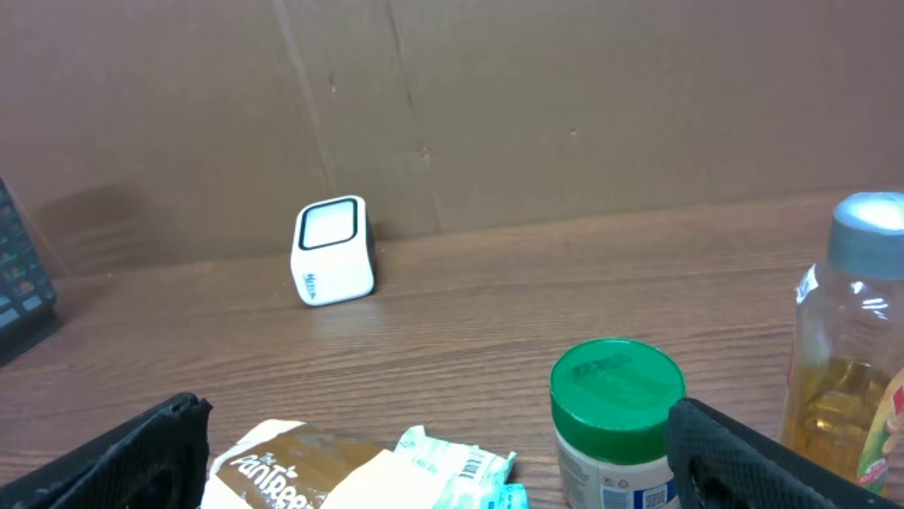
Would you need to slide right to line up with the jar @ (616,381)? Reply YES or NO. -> YES.
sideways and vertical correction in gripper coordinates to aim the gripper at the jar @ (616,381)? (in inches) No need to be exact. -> right: 3 and down: 3
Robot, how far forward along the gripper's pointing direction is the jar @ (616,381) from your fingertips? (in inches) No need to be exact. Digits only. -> 4
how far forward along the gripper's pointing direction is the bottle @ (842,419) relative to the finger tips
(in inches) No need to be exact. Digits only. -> 3
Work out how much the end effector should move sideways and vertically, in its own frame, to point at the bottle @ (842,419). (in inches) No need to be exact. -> right: 7 and down: 3
